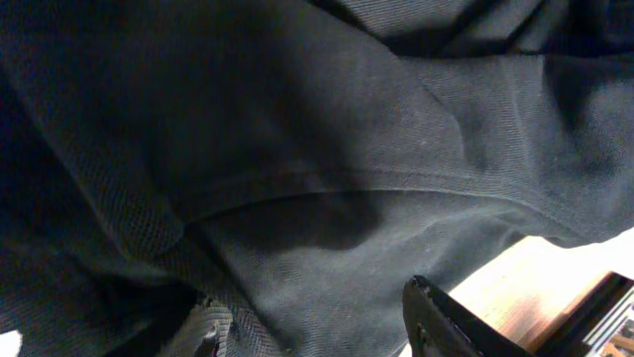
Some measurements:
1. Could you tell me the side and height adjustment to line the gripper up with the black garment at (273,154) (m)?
left: 0.012 m, up: 0.038 m
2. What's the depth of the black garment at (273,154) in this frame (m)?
approximately 0.093 m
